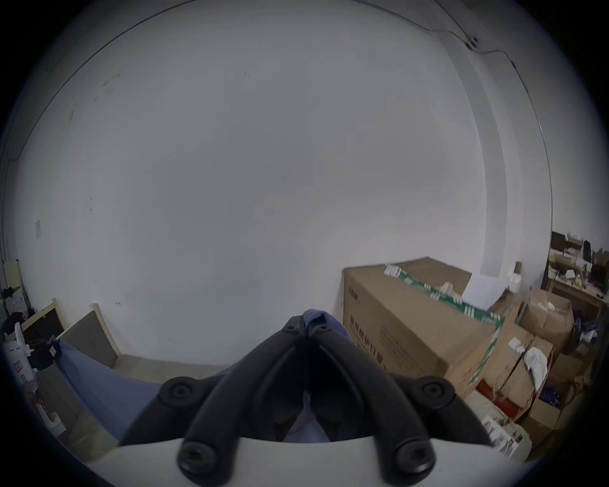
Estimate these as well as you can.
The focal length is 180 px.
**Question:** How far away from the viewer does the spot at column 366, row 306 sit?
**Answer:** 58.6 cm, roughly.

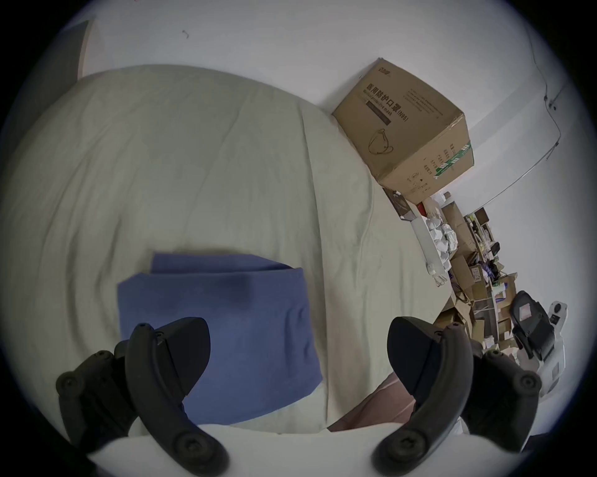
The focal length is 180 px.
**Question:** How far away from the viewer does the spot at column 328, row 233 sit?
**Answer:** 36.2 cm, roughly.

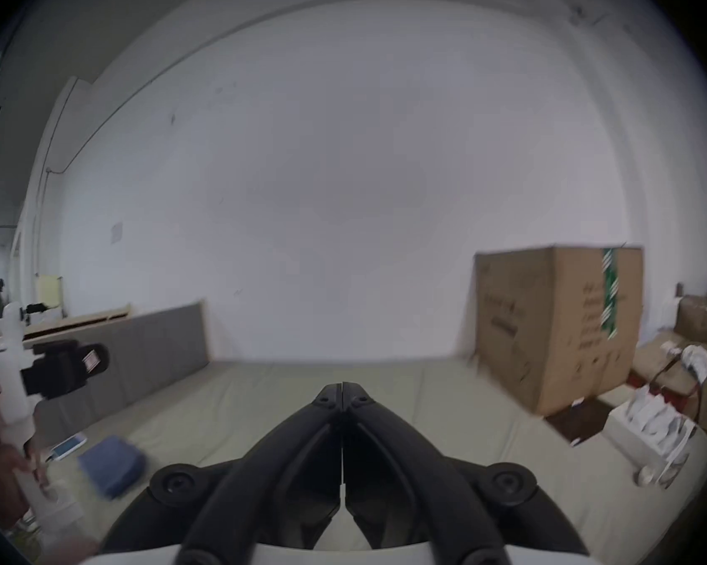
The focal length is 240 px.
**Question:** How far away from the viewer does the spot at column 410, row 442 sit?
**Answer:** 6.3 cm, roughly.

